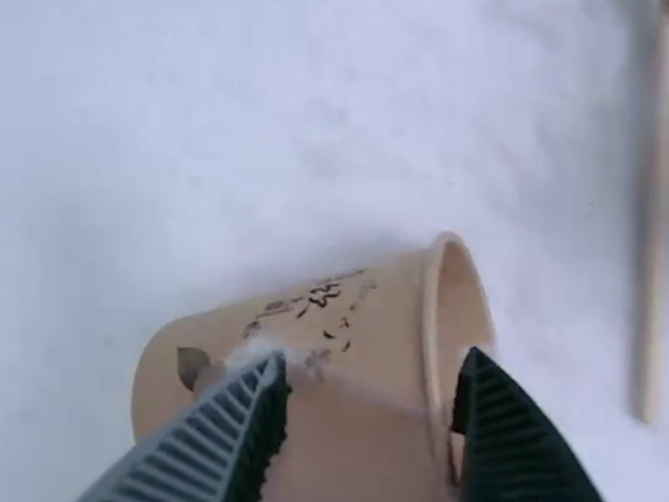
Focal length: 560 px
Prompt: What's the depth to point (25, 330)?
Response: Somewhere near 21.6 cm.

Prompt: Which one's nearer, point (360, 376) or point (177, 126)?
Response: It's point (360, 376).

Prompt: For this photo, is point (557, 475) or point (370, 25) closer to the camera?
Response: Point (557, 475) is in front.

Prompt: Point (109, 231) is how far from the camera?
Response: The depth is 20.3 cm.

